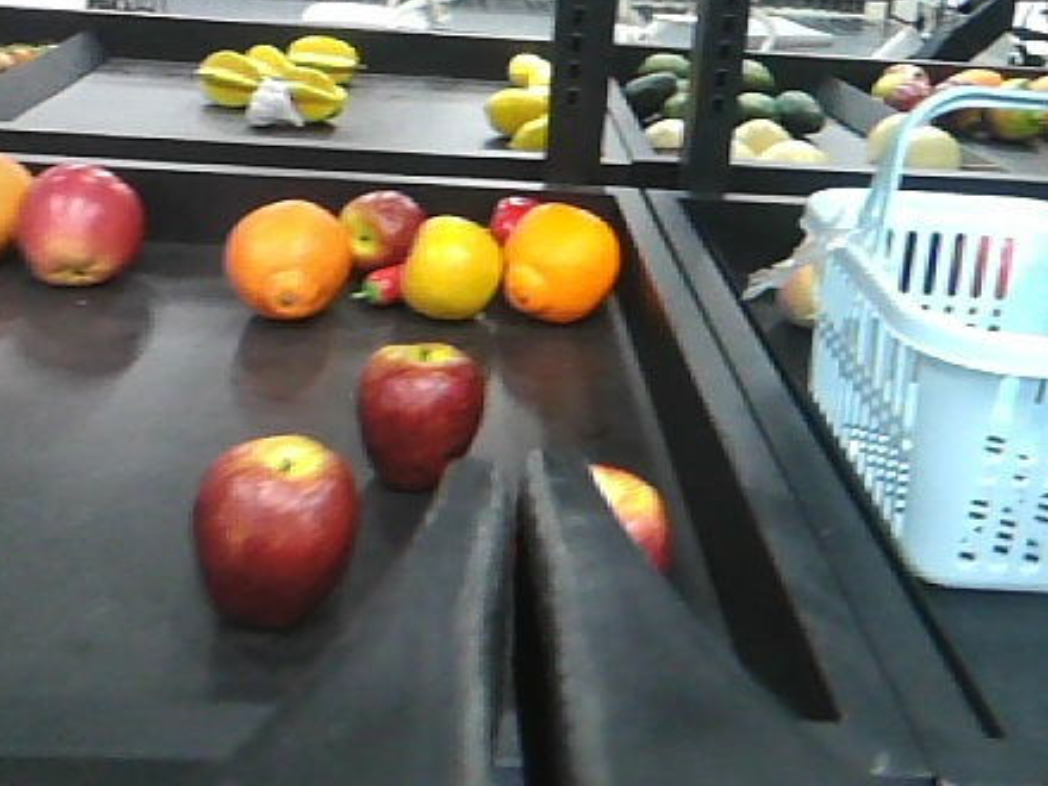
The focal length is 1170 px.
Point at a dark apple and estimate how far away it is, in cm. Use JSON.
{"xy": [382, 220], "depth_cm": 97.6}
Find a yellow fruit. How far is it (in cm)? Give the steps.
Position in the image: (451, 279)
Edge pixels: (438, 317), (470, 220)
Size in pixels = sqrt((470 - 438)**2 + (317 - 220)**2) = 102 px
True size ~ 8.0 cm
Depth = focal length * true size / size in pixels = 1170 * 8.0 / 102 = 91.8 cm
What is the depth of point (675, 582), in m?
0.61
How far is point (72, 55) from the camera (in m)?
1.67
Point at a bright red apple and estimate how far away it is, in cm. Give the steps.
Position in the image: (79, 232)
Edge pixels: (80, 165), (80, 284)
Size in pixels = 284 - 165 = 119 px
True size ~ 9.5 cm
Depth = focal length * true size / size in pixels = 1170 * 9.5 / 119 = 93.4 cm
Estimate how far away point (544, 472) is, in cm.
13.6
